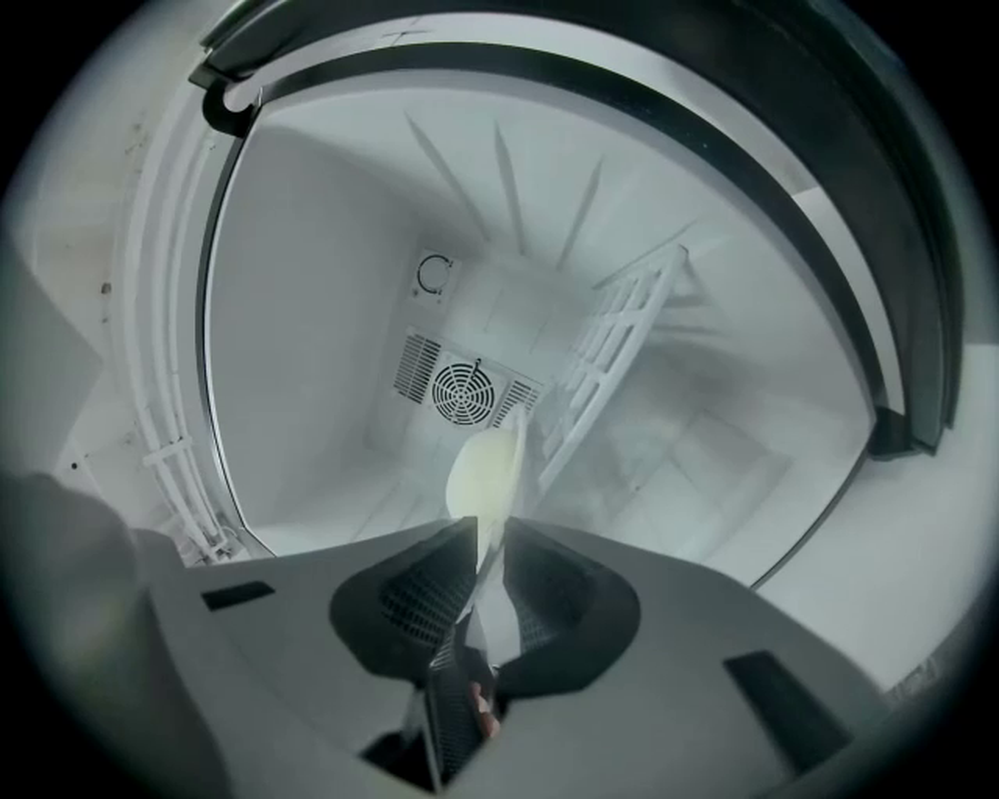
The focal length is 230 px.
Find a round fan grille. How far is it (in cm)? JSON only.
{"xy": [462, 389], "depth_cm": 28.6}
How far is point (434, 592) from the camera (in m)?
0.07
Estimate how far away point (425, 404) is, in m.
0.31
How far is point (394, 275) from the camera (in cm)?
24.1
